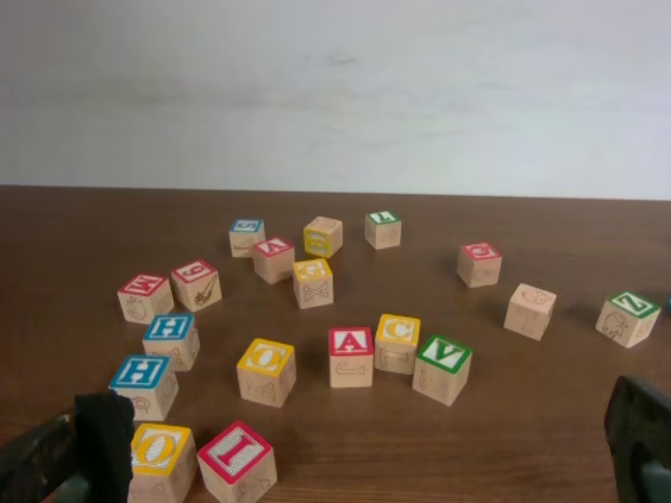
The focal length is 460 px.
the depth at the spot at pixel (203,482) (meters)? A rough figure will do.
The spot at pixel (203,482) appears at a camera distance of 0.26 meters.
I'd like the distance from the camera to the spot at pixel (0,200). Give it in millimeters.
In this image, the depth of the spot at pixel (0,200) is roughly 616 millimeters.
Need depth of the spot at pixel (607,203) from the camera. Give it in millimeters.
In this image, the depth of the spot at pixel (607,203) is roughly 589 millimeters.
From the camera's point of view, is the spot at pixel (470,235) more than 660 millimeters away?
no
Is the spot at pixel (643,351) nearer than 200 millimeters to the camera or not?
no
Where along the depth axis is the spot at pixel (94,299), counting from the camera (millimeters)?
The spot at pixel (94,299) has a depth from the camera of 420 millimeters.
